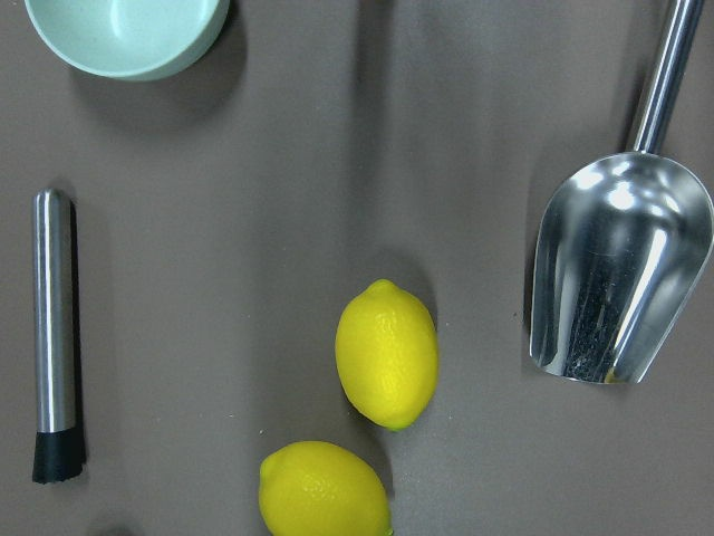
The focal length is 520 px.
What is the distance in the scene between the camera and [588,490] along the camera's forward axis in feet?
1.136

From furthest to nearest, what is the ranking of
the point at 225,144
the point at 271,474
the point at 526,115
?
the point at 225,144 > the point at 526,115 > the point at 271,474

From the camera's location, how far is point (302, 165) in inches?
14.32

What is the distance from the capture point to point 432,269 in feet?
1.164

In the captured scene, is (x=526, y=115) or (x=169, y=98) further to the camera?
(x=169, y=98)

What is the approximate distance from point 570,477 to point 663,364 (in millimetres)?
97

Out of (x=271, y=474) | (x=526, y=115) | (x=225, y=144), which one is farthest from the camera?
(x=225, y=144)

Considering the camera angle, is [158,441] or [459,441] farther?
[158,441]

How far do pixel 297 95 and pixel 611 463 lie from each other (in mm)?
330

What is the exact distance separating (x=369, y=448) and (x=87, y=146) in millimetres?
301

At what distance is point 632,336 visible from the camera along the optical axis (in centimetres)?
31.7

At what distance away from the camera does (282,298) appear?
36.7cm

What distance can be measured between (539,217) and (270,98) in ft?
0.668

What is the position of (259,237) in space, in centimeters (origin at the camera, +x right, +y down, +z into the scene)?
(-7.1, -2.1, 36.8)

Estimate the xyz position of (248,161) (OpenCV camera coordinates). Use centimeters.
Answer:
(-7.9, -7.5, 36.8)

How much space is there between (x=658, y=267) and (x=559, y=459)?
14.3cm

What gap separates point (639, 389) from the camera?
34.1 centimetres

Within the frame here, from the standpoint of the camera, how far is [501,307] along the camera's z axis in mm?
350

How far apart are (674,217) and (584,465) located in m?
0.172

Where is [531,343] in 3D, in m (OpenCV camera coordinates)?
(0.114, 0.051, 0.340)

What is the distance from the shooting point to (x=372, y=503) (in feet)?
1.043

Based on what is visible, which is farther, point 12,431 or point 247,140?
point 12,431

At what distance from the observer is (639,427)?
1.121 ft
